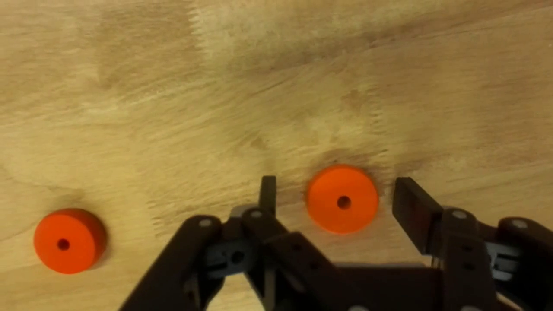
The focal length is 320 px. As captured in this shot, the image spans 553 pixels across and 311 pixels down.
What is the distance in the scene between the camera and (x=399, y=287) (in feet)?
0.285

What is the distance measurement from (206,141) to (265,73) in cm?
4.9

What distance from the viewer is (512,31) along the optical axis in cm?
15.6

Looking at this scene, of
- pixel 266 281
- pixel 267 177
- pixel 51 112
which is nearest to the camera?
pixel 266 281

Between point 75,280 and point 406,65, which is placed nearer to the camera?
point 406,65

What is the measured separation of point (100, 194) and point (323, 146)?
131 millimetres

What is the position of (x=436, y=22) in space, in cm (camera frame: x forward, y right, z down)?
(15.7, 7.8, -6.7)

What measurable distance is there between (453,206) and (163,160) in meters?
0.162

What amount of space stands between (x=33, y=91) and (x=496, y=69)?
24.4 cm

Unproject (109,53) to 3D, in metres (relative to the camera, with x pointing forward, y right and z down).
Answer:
(0.169, -0.089, -0.055)

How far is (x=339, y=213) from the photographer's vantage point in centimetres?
16.9

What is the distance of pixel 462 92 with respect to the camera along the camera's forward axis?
0.531 feet

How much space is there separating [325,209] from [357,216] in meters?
0.017

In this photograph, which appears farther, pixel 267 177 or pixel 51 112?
pixel 51 112

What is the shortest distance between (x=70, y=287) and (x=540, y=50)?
291 mm

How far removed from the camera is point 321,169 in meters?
0.173

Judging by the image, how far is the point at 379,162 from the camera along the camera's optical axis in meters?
0.171

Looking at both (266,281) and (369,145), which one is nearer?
(266,281)

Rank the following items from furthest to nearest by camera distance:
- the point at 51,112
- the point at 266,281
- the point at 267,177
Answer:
the point at 51,112 → the point at 267,177 → the point at 266,281

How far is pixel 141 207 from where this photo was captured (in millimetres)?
183

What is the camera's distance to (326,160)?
172 mm

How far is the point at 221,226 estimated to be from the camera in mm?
119

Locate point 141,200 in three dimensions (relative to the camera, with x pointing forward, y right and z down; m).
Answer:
(0.182, -0.079, 0.025)
